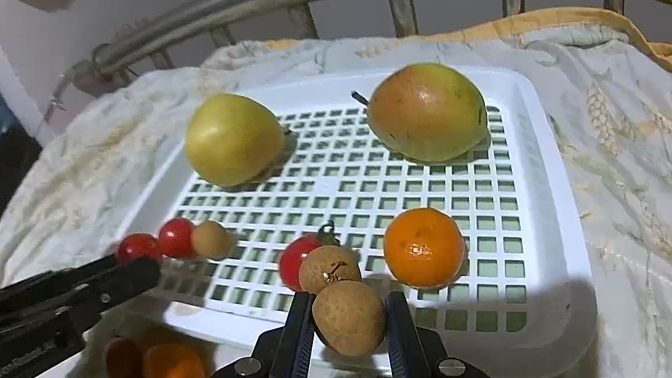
Scrolling through this picture from its lower end, which of the orange seen at 424,247 or the brown longan seen at 349,316 do you come across first?
A) the brown longan
B) the orange
A

Suppose the lens is sharp at the distance of the brown longan seen at 349,316. Is the orange seen at 424,247 blurry from being in front of the focus or behind the focus?
A) in front of the focus
B) behind the focus
B

Which of the orange seen at 424,247 or the brown longan seen at 349,316 would a wiper moving upward from the image's bottom border reach sooner?
A) the orange
B) the brown longan
B

